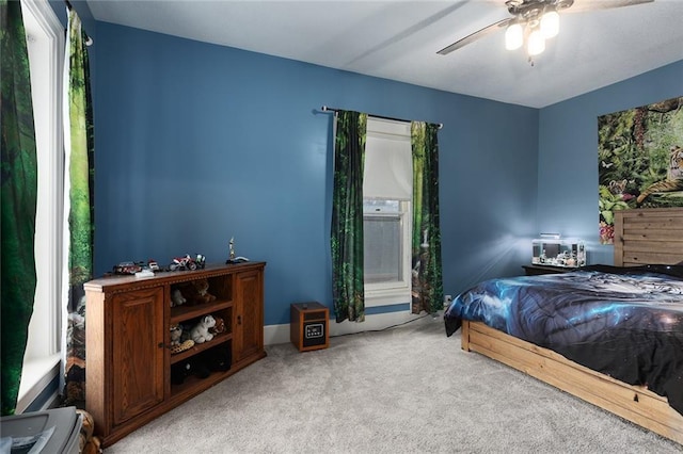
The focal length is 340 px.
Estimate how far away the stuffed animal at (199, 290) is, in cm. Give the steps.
Opposite edges: (182, 295), (214, 295)
Actual span ≈ 23.5 cm
Span in pixels = 214 - 182 = 32 px
Distance = focal length × actual span / span in pixels = 340 × 23.5 / 32 = 249.7 cm
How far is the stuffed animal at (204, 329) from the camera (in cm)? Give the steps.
Opposite edges: (204, 316), (204, 342)
Actual span ≈ 18.2 cm
Span in pixels = 342 - 316 = 26 px
Distance = focal length × actual span / span in pixels = 340 × 18.2 / 26 = 238.0 cm
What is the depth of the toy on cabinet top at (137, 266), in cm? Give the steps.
Opposite edges: (112, 269), (159, 265)
Actual span ≈ 28.4 cm
Span in pixels = √((159 - 112)² + (269 - 265)²) = 47 px
Distance = focal length × actual span / span in pixels = 340 × 28.4 / 47 = 205.4 cm
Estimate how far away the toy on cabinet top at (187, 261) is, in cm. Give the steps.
Opposite edges: (169, 265), (205, 263)
Actual span ≈ 24.9 cm
Span in pixels = √((205 - 169)² + (265 - 263)²) = 36 px
Distance = focal length × actual span / span in pixels = 340 × 24.9 / 36 = 235.2 cm
